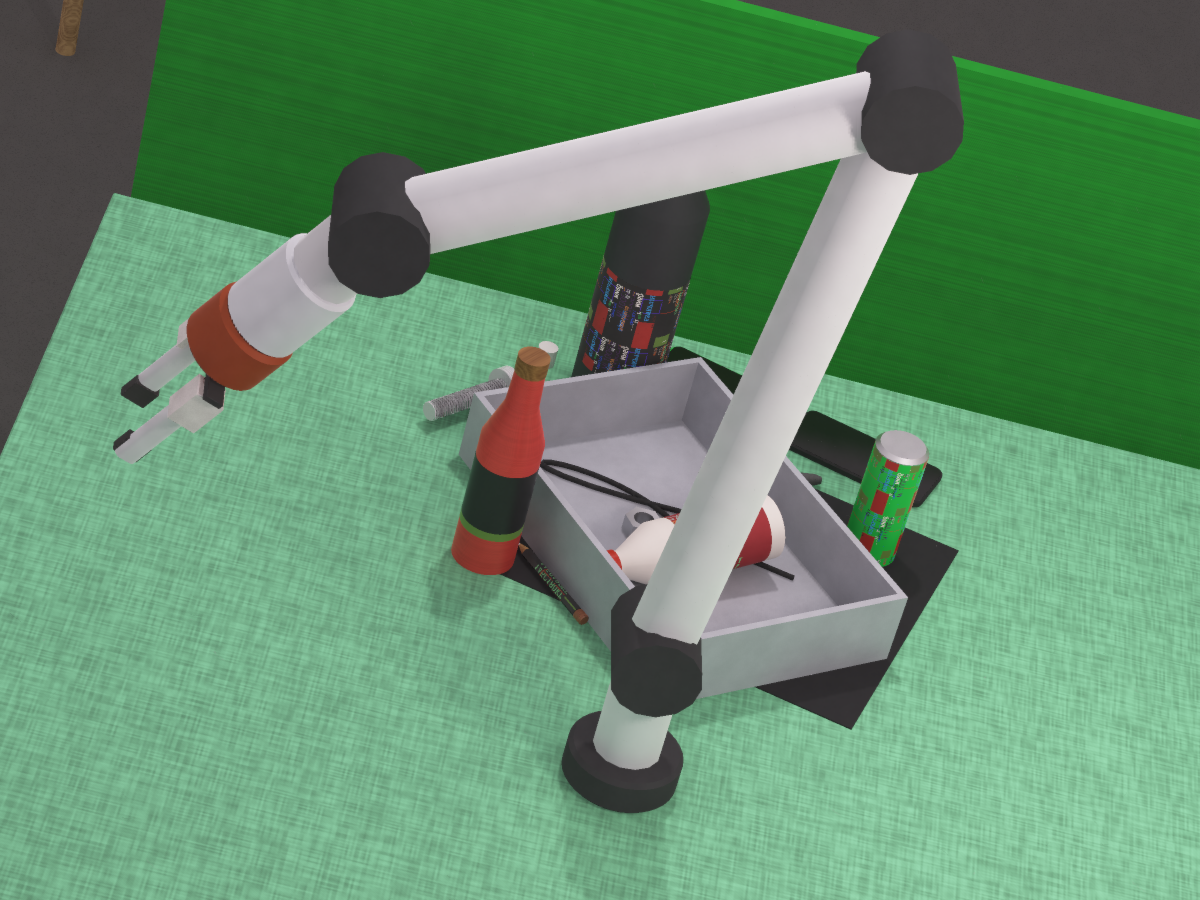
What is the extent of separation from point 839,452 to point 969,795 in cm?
49.2

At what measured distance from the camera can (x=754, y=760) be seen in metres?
3.40

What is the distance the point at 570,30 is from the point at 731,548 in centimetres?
99.1

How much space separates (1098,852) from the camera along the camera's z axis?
3.41 m

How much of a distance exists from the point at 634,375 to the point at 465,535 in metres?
0.30

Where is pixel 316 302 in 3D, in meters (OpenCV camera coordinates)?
(-0.221, -0.115, 2.960)

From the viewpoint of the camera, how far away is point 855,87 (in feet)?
9.56

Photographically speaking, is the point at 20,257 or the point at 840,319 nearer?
the point at 840,319

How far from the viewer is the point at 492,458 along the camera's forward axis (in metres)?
3.46

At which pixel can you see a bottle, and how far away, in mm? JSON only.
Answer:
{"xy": [642, 284], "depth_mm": 3685}

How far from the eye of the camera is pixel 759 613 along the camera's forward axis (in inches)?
140.50

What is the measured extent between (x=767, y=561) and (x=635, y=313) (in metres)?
0.28

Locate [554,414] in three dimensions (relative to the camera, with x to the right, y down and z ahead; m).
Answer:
(-0.044, -0.034, 3.691)

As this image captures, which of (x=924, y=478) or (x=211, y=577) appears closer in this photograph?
(x=211, y=577)

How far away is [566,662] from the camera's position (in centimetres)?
345.4

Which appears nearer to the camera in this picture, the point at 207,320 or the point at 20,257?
the point at 207,320

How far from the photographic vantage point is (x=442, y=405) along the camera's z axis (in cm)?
368.3

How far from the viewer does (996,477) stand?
3.84m
